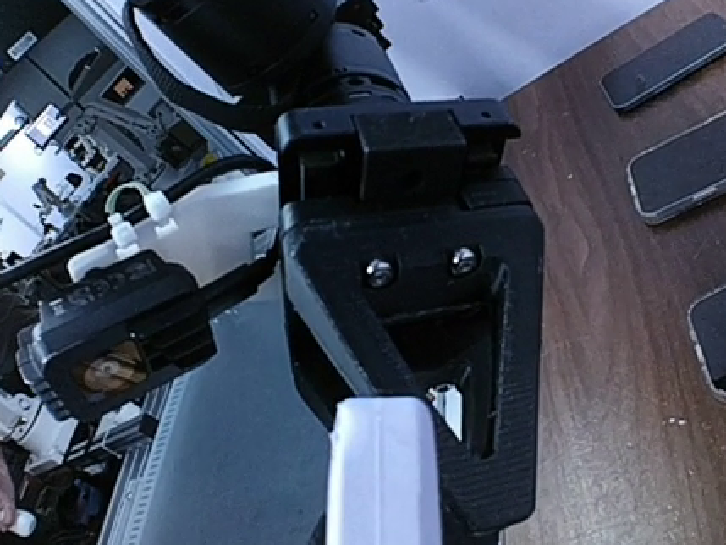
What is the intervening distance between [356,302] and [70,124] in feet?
14.339

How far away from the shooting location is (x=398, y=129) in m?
0.139

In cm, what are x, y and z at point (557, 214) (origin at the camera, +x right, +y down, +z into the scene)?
(16.7, -4.9, 47.3)

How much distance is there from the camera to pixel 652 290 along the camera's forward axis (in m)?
0.360

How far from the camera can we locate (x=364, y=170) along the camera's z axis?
5.41 inches

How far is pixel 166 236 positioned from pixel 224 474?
0.476 meters

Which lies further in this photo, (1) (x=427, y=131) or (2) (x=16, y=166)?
(2) (x=16, y=166)

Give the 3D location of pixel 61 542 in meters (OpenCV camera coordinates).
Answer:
(-0.516, 0.471, 0.824)

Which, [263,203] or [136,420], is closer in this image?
[263,203]

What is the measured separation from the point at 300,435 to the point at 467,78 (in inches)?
19.12

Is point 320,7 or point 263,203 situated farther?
point 320,7

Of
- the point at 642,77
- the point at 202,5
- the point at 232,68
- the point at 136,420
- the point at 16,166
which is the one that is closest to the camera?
the point at 202,5

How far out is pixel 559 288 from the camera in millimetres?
423

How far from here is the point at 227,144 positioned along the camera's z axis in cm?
79.2

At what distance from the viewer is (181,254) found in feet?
0.526

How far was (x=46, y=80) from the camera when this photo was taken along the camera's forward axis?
4171mm

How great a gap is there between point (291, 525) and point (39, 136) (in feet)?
13.283

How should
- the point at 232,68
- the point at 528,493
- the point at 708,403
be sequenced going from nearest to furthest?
the point at 528,493 → the point at 232,68 → the point at 708,403

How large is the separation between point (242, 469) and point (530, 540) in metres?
0.326

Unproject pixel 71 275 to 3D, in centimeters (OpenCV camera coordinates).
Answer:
(-8.0, 0.2, 14.5)

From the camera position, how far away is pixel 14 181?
3.418 m

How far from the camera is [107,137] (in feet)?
4.336

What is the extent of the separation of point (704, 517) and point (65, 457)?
0.927 m
